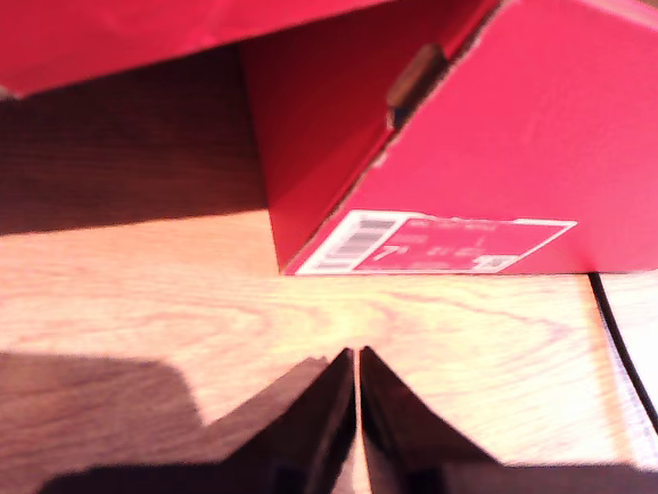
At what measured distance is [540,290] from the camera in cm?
23.2

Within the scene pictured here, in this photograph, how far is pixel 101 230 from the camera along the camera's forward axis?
0.15 m

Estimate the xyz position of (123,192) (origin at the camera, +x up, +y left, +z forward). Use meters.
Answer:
(0.017, 0.064, 0.163)

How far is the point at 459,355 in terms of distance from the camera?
0.633 ft

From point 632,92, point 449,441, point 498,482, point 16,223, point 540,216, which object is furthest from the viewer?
point 540,216

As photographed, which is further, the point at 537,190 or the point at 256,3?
the point at 537,190

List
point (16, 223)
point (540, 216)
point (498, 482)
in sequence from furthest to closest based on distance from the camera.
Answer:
point (540, 216)
point (16, 223)
point (498, 482)

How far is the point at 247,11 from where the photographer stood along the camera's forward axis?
0.245ft

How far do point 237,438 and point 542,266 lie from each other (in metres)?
0.15

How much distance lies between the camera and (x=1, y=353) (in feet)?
0.42

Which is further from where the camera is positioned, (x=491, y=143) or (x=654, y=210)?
(x=654, y=210)

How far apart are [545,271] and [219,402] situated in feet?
0.52

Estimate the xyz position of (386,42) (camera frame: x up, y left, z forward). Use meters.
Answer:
(0.045, -0.013, 0.113)

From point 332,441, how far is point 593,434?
0.16m

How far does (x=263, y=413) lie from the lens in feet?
0.49

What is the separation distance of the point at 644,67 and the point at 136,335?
140mm

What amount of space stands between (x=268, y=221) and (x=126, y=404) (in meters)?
0.07

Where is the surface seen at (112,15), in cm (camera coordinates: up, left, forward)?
(3.1, 2.8, 6.9)

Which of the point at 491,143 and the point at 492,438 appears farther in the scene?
the point at 492,438

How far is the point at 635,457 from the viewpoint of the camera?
0.21m

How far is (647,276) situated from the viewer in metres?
0.28

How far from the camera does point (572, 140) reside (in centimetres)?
12.8
